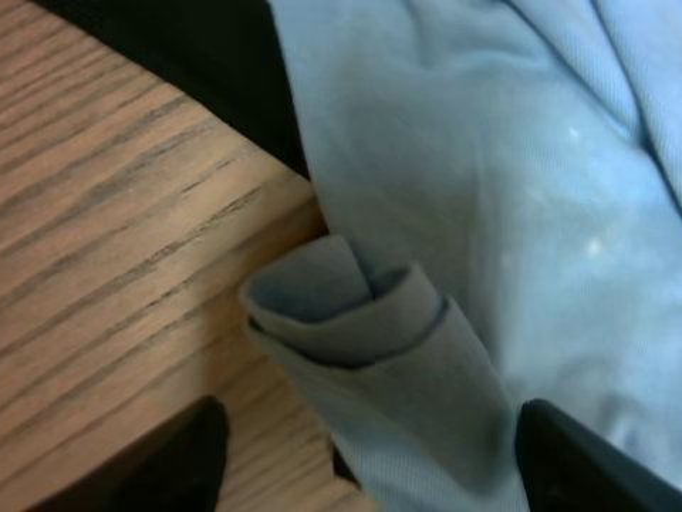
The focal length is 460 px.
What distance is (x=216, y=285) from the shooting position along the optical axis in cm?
13.5

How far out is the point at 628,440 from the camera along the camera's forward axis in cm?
13.4

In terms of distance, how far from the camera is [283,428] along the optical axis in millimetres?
142

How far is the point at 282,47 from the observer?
0.125 metres

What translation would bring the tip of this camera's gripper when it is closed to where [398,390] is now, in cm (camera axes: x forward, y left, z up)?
(1.5, -0.8, 0.2)

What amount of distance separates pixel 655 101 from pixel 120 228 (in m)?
0.158

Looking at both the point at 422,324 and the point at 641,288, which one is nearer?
the point at 422,324

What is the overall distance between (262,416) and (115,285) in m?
0.057

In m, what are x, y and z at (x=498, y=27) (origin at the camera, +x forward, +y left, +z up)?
(0.126, -0.044, 0.064)

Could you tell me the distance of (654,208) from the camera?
0.440 ft

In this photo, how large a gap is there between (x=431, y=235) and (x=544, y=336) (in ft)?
0.148

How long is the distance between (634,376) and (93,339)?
16.0cm

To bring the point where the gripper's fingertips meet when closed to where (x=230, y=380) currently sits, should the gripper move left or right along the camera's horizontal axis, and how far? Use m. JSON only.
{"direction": "left", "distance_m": 0.038}

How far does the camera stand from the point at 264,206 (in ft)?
0.438

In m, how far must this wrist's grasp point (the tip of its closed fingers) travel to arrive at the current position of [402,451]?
0.023

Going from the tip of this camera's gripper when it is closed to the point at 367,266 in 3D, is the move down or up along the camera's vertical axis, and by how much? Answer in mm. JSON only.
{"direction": "up", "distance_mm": 31}

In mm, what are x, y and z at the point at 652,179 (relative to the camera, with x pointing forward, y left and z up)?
(133, -95, 23)

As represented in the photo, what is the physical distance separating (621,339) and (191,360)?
12.9cm

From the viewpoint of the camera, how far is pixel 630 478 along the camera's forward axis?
0.059 metres

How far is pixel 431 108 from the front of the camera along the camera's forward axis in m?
0.125

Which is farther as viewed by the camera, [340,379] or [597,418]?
[597,418]

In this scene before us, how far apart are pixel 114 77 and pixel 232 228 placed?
0.050 m

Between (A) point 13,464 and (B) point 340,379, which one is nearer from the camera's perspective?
(B) point 340,379

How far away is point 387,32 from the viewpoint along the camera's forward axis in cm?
12.4

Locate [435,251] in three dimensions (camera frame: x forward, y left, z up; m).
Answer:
(0.128, -0.027, 0.001)
